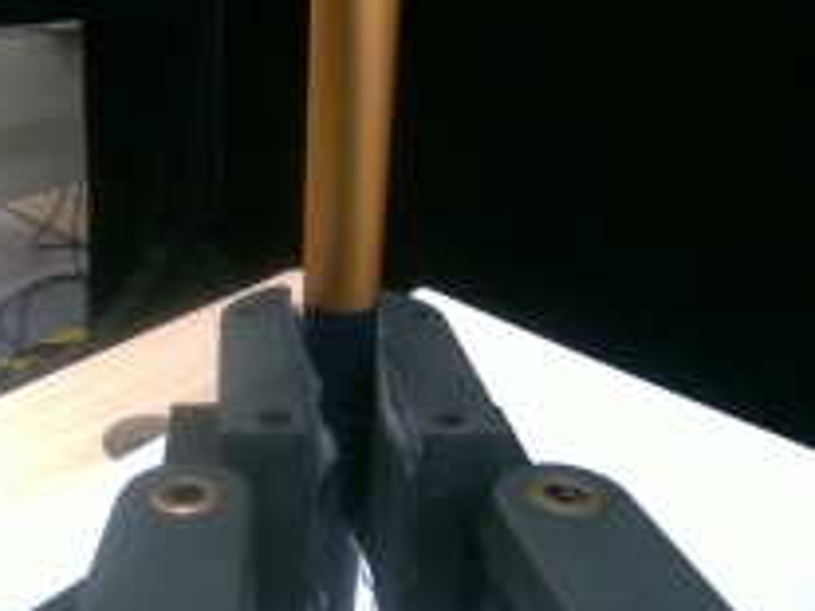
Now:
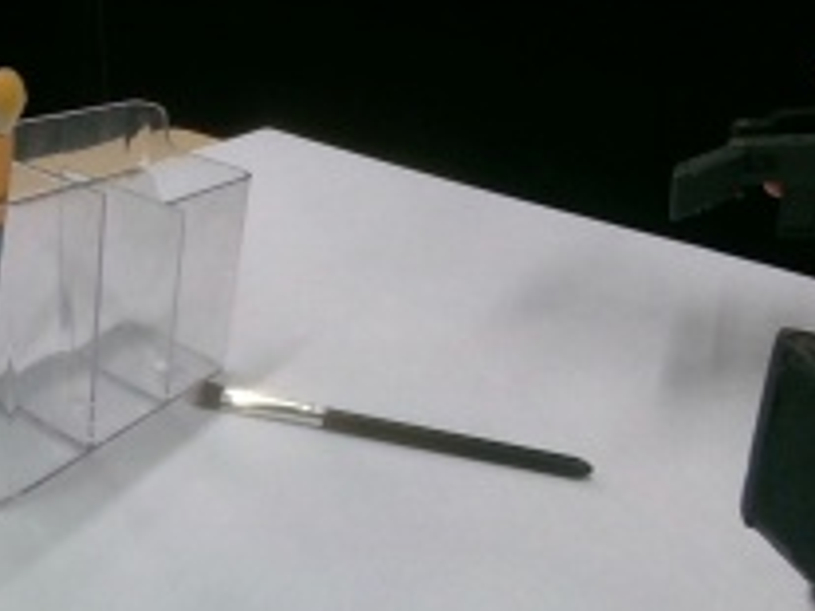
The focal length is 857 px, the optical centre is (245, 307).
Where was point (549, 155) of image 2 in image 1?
[729, 254]
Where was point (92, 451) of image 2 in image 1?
out of view
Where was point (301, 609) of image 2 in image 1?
out of view
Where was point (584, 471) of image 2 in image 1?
out of view
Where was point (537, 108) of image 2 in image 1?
[718, 200]
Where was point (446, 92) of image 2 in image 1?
[608, 173]
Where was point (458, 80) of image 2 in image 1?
[623, 161]
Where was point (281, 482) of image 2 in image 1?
out of view
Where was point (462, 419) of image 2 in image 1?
out of view
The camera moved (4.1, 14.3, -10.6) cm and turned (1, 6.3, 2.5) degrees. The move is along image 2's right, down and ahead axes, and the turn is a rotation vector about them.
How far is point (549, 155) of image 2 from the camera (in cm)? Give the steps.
Match in image 1: (729, 254)
Lens distortion: small
With the camera's turn undone = (729, 254) rotated by (-1, -6.3, -2.5) degrees = (609, 253)
Shift in y = 253 - 155 = 98 px
Pixels from centre = 253 - 307 = -54 px
Depth = (focal length · move down - pixels from centre · move ahead) / shift = (857 · 14.3 - (-54) · (-10.6)) / 98 = (12255.1 - 572.4) / 98 = 11682.7 / 98 = 119.2 cm
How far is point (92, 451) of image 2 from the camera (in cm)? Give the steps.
Match in image 1: out of view, so can't triangulate
Depth ≈ 29.7 cm
